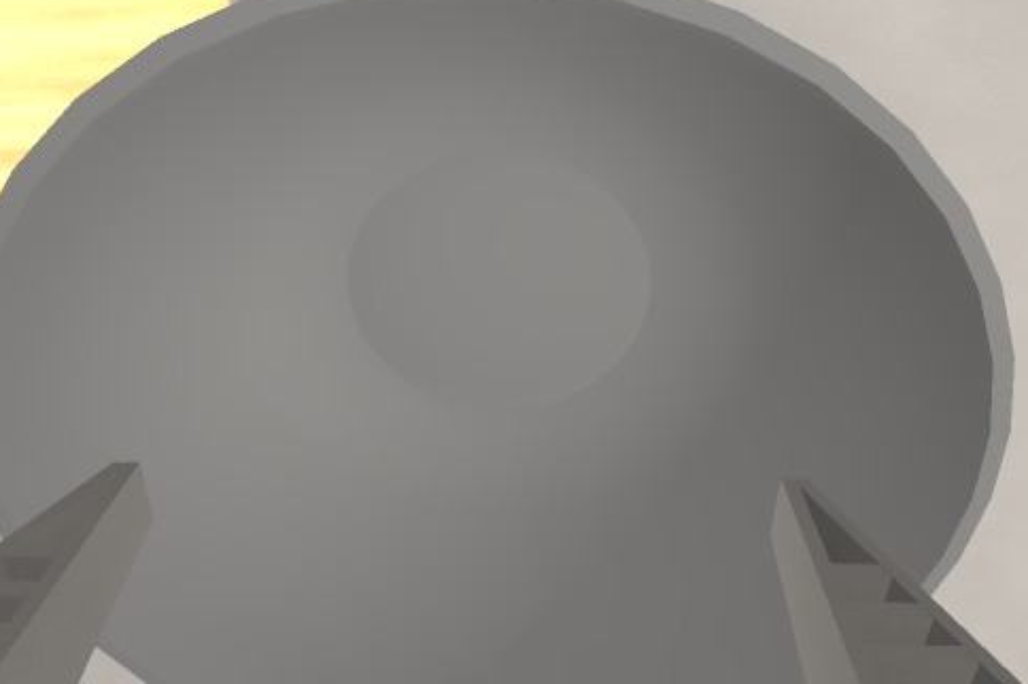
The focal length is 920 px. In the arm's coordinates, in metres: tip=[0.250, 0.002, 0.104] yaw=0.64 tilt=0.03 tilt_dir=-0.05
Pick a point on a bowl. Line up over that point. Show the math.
Bowl: pixel (489, 332)
Spot straight below the gripper: (481, 256)
Gap right in the picture: about 0.001 m
Gap up in the picture: about -0.018 m
Picture right, in the arm's axes = (cos(yaw), sin(yaw)) = (cos(0.64), sin(0.64)) = (0.802, 0.597)
Picture up, in the arm's axes = (-sin(yaw), cos(yaw)) = (-0.597, 0.802)
Move = gap right * picture right + gap up * picture up = 0.001 * (0.802, 0.597) + (-0.018) * (-0.597, 0.802) = (0.012, -0.014) m
Goal = tip + move = (0.250, 0.002) + (0.012, -0.014) = (0.262, -0.012) m
Length of the move = sqrt(0.012^2 + (-0.014)^2) = 0.018 m
Lined up already (within 0.02 m)? 0.018 < 0.02, so yes
